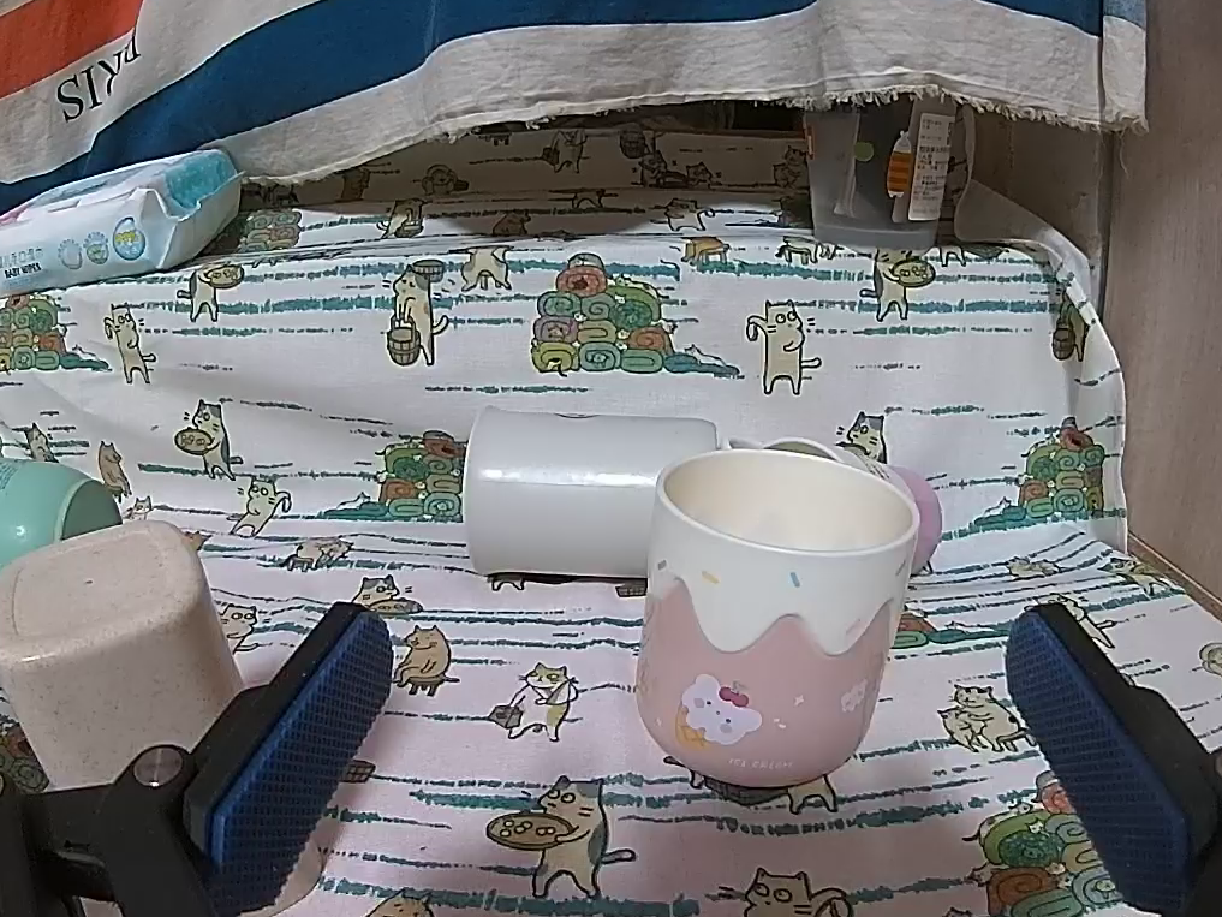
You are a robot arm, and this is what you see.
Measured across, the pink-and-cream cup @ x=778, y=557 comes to 0.074 m.
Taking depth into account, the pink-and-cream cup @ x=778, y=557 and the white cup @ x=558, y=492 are 0.148 m apart.
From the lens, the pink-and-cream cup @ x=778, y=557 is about 0.188 m away.
